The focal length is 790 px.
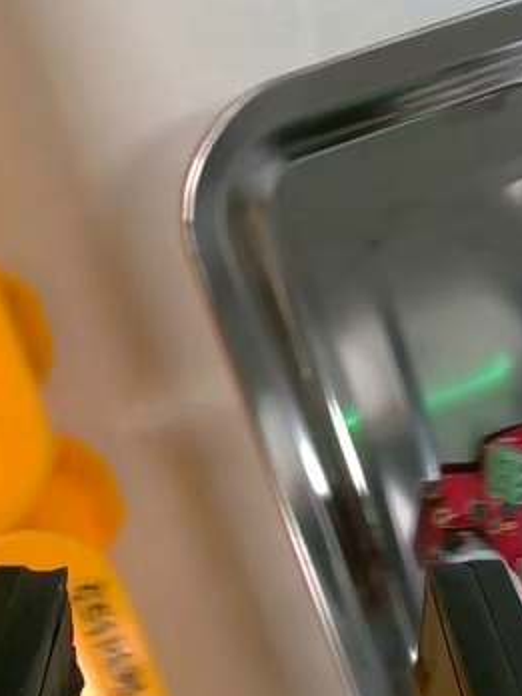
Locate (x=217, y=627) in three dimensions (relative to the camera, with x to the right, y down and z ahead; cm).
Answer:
(-1.6, 9.8, 29.8)

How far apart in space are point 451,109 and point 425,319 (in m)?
0.070

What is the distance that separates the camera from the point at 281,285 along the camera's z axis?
25.3cm

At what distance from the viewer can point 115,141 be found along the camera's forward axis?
231 mm

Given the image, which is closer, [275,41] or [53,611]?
[53,611]

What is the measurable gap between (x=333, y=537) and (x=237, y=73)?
0.146 m

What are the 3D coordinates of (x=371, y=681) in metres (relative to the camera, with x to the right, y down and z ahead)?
(0.036, 0.108, 0.278)

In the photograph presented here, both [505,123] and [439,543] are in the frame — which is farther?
[439,543]

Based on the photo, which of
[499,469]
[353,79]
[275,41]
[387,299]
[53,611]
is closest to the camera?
[53,611]

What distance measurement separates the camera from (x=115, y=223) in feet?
0.789

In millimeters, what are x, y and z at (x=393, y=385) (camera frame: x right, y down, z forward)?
(45, 12, 273)

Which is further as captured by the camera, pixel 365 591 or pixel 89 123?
pixel 365 591

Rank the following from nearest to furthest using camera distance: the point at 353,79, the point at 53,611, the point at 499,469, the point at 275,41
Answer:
the point at 53,611 < the point at 353,79 < the point at 275,41 < the point at 499,469

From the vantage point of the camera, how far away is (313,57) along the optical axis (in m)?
0.231

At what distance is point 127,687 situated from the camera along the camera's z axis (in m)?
0.217

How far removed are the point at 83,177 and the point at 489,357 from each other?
149mm

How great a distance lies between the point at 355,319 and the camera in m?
0.262

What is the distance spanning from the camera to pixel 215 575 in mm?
291

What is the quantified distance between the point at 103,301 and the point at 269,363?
0.058 m

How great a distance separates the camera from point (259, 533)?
0.287 m

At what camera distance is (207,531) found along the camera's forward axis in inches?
11.18

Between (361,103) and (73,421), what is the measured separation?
0.449 ft
